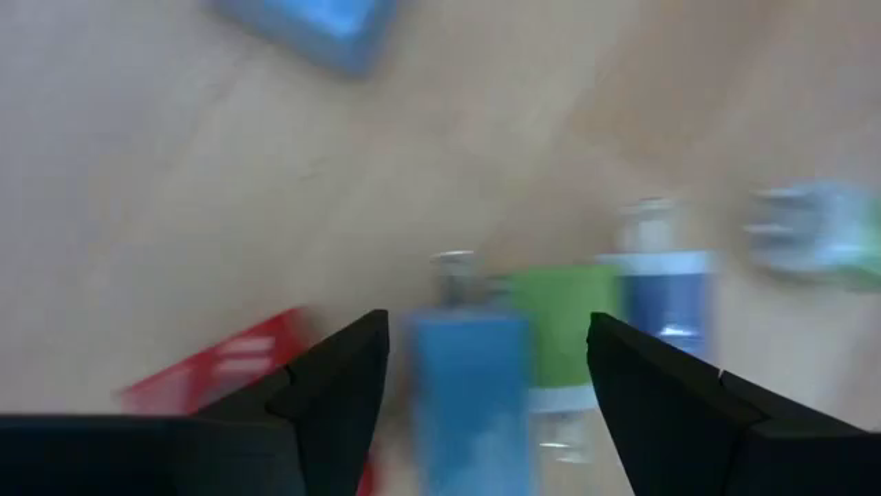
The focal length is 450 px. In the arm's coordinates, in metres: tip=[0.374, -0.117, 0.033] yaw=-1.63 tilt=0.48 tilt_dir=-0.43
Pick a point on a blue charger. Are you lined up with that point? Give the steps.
Blue charger: pixel (468, 400)
Spot straight below the gripper: (485, 330)
Offset right in the image ≈ -0.005 m
Offset up in the image ≈ -0.016 m
Image right, in the arm's axes = (cos(yaw), sin(yaw)) = (cos(-1.63), sin(-1.63)) = (-0.059, -0.998)
Image up, in the arm's axes = (-sin(yaw), cos(yaw)) = (0.998, -0.059)
Move = offset right * image right + offset up * image up = -0.005 * (-0.059, -0.998) + (-0.016) * (0.998, -0.059) = (-0.016, 0.006) m
Goal = tip + move = (0.374, -0.117) + (-0.016, 0.006) = (0.358, -0.111) m
Length of the move = sqrt((-0.016)^2 + 0.006^2) = 0.017 m
Lined up (within 0.02 m)? 0.017 < 0.02, so yes
